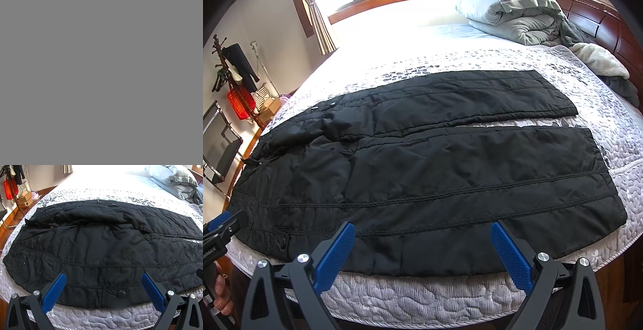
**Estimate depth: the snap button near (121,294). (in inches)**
6.6

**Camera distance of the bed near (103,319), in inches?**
5.7

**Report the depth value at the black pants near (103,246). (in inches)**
9.2

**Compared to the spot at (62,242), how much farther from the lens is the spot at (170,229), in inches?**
2.6

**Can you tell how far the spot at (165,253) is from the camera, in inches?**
9.2

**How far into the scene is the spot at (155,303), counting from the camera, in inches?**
2.6

